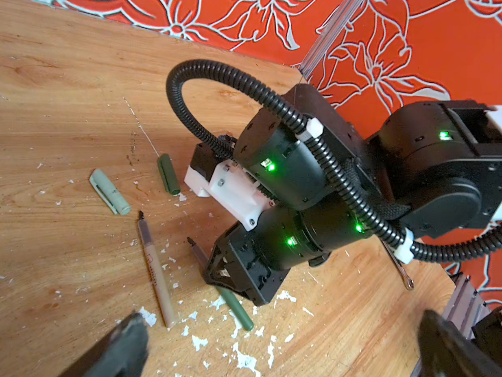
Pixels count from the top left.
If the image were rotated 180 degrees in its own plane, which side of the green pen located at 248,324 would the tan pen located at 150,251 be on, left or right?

Right

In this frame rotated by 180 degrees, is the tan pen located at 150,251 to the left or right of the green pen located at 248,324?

Right

